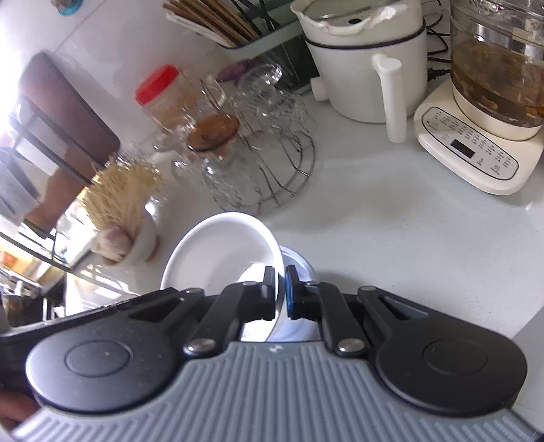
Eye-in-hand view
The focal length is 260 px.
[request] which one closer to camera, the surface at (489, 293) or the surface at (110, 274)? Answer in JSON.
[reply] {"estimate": "surface at (489, 293)"}
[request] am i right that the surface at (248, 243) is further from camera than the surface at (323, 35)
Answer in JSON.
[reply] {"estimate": false}
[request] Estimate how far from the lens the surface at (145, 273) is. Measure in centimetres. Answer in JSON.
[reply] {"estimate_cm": 38.5}
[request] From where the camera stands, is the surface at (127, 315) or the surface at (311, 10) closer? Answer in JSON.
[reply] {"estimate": "surface at (127, 315)"}
